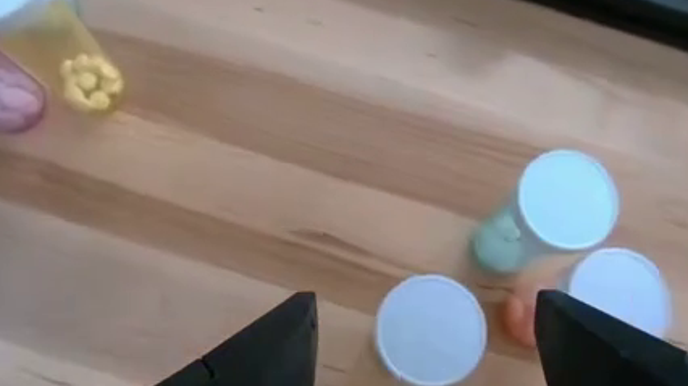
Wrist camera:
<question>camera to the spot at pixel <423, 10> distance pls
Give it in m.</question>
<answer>roughly 0.214 m</answer>
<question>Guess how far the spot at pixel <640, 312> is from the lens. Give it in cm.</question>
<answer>roughly 11.9 cm</answer>
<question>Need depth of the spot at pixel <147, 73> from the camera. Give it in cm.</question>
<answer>roughly 20.5 cm</answer>
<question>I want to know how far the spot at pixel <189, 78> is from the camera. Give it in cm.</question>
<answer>roughly 20.4 cm</answer>
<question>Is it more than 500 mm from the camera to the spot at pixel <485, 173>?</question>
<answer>nope</answer>
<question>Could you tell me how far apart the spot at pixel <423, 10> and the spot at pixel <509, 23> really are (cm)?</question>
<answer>roughly 3.6 cm</answer>
